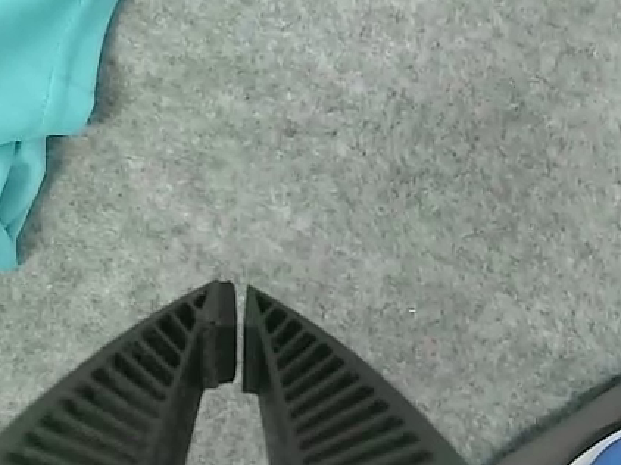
I need to know which is nearer the camera, the spot at (86, 91) or the spot at (601, 434).

The spot at (86, 91)

I need to know which is nearer the camera, the spot at (90, 8) or the spot at (265, 180).

The spot at (90, 8)

I need to know which is nearer the camera, the spot at (47, 122) or the spot at (352, 434).

The spot at (352, 434)

What's the camera's distance to the spot at (242, 398)?

Approximately 29.6 centimetres

